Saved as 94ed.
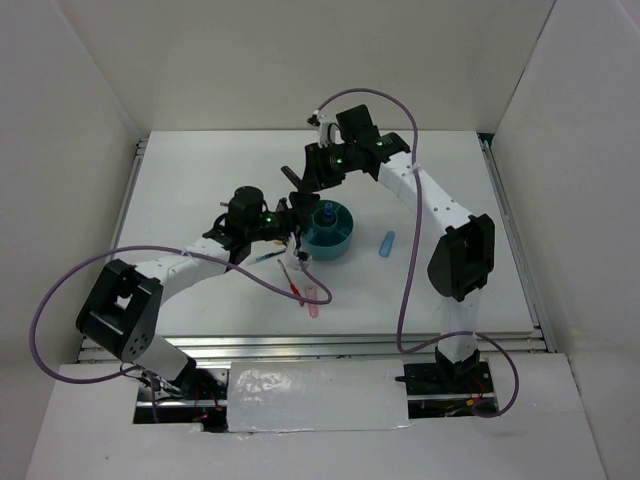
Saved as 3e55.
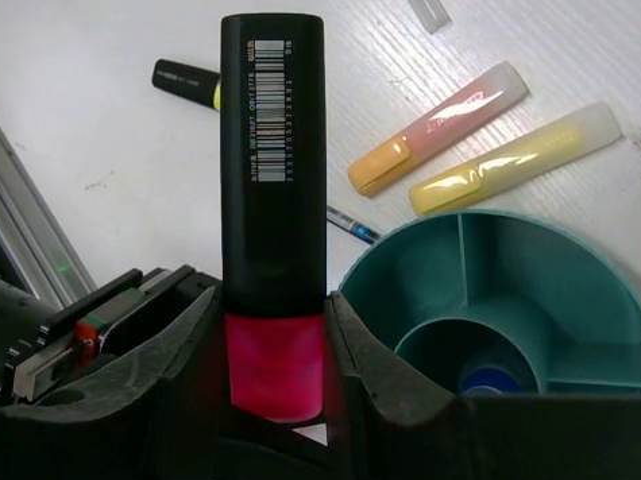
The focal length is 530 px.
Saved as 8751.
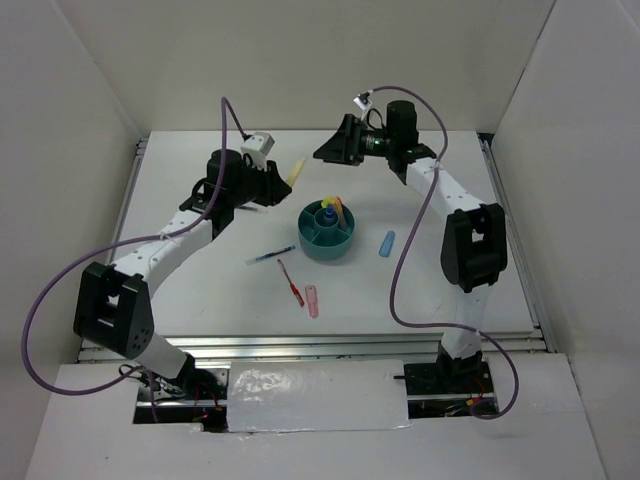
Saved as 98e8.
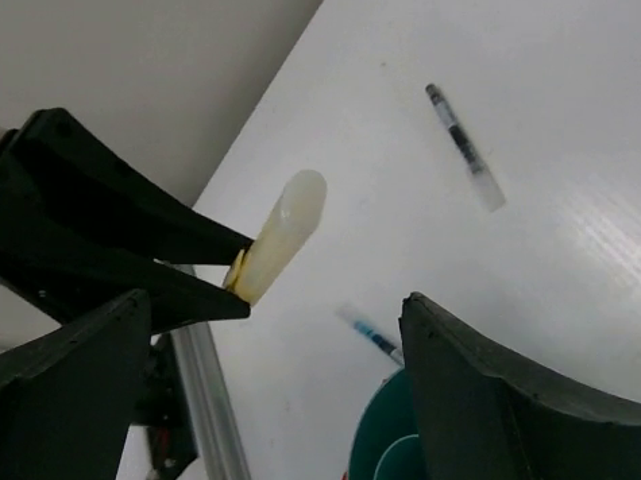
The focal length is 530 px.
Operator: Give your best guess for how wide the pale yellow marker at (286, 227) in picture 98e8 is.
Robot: about 1.6 centimetres
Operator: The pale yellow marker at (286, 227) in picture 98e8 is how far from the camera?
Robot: about 18.6 centimetres
